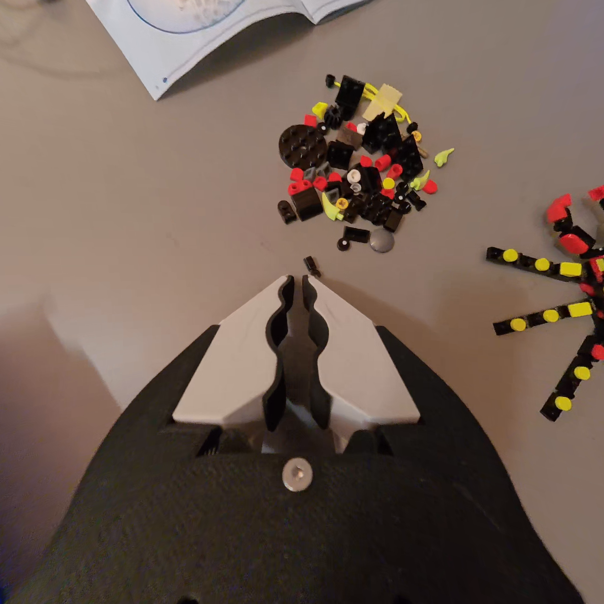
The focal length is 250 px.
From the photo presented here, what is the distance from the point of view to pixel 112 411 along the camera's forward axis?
13.6cm

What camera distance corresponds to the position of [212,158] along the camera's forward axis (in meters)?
0.16

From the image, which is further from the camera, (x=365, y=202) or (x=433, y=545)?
(x=365, y=202)

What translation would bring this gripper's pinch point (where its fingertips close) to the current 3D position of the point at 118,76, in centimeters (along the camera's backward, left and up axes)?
(-1.1, 11.9, 13.1)

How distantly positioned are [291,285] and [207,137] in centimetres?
11.8

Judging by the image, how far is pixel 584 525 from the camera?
15.3cm

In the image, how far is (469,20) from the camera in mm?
200

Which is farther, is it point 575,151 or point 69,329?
point 575,151

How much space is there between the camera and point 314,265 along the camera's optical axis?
0.511 feet

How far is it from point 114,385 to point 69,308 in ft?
0.17

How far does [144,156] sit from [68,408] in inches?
5.96

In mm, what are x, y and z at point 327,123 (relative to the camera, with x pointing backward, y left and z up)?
(-169, -17, 119)

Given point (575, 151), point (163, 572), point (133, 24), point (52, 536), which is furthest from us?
point (575, 151)

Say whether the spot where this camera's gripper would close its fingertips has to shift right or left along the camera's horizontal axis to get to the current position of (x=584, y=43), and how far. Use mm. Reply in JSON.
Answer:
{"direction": "right", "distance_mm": 233}

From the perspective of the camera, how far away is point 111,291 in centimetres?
14.5

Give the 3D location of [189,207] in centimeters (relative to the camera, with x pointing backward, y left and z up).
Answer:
(-15.7, 7.0, 5.9)

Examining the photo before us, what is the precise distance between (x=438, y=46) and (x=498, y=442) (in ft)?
0.93

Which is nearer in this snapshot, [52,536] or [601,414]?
[52,536]

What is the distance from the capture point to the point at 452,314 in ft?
0.54

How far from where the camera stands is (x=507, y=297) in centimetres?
17.0

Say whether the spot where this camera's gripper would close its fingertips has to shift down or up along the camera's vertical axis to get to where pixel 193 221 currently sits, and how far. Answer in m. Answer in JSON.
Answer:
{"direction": "up", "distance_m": 0.035}

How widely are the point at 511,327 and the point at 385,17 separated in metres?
0.24

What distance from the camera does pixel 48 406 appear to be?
133 millimetres

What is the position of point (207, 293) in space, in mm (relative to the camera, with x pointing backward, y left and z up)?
(-150, 56, 5)

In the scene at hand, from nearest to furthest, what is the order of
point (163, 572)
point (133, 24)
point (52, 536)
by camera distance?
point (163, 572), point (52, 536), point (133, 24)

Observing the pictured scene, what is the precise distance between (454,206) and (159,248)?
7.69 inches

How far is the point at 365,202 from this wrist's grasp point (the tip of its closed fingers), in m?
0.06
